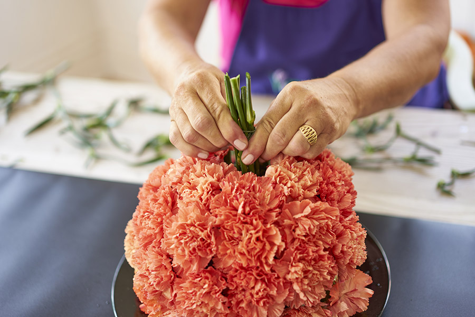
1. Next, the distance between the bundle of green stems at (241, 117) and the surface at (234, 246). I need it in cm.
~15.6 cm
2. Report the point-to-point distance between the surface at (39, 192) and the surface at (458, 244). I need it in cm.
~65.5 cm
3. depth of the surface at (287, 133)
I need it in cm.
~63.3 cm
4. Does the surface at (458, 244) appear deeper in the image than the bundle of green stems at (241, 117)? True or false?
true
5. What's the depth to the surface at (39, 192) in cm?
~90.5 cm
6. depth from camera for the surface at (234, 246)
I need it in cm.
~55.9 cm
